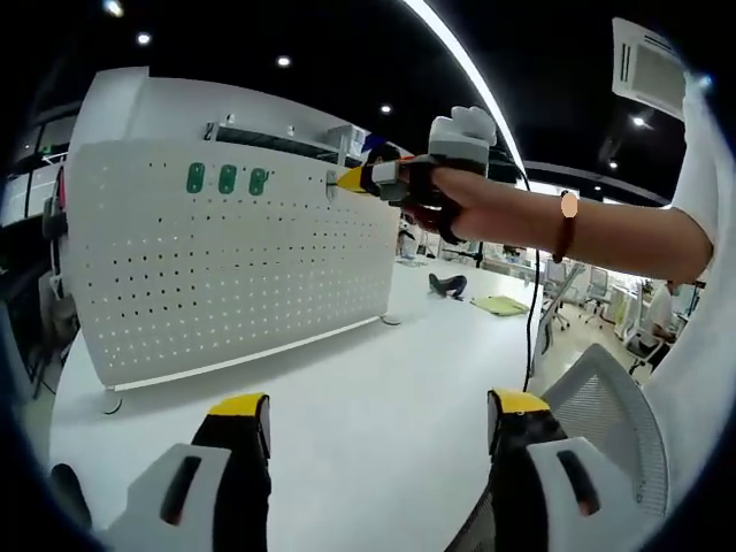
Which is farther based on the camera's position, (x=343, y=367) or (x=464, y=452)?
(x=343, y=367)

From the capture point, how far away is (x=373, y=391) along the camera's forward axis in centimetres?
37.4

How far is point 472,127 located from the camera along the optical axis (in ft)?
0.659

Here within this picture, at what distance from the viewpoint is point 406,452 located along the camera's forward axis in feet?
0.828

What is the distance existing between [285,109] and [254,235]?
3066 millimetres

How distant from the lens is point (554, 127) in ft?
7.874

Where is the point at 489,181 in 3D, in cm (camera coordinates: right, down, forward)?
(10.6, -9.3, 19.2)

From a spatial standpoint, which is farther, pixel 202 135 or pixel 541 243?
pixel 202 135

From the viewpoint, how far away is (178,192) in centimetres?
23.9

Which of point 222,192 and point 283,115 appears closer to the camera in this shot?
point 222,192

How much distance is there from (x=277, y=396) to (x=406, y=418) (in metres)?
0.197

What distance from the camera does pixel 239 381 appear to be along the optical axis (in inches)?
13.11

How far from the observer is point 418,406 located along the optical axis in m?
0.346

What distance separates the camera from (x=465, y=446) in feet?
0.852

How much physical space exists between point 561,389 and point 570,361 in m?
2.414

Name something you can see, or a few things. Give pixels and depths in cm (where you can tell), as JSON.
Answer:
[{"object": "white table", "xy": [345, 391], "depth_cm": 36.4}, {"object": "long light strip", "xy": [468, 66]}]

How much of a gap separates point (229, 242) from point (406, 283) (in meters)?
0.885

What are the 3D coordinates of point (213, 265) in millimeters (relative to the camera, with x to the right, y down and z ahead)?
(-244, -26, 311)
